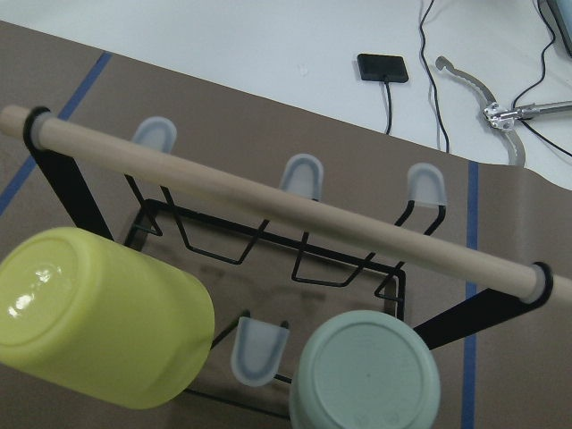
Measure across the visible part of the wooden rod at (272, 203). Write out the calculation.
Actual span ≈ 21.9 cm
Edges: (36, 129), (543, 288)
Span in pixels = √((543 − 36)² + (288 − 129)²) = 531 px
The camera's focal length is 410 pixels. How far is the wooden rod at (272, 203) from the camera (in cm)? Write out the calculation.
Distance = focal length × actual span / span in pixels = 410 × 21.9 / 531 = 16.9 cm
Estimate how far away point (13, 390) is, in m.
0.28
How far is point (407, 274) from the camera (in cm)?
36.5
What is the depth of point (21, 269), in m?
0.17
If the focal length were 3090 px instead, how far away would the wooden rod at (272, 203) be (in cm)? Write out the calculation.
Distance = focal length × actual span / span in pixels = 3090 × 21.9 / 531 = 127.4 cm
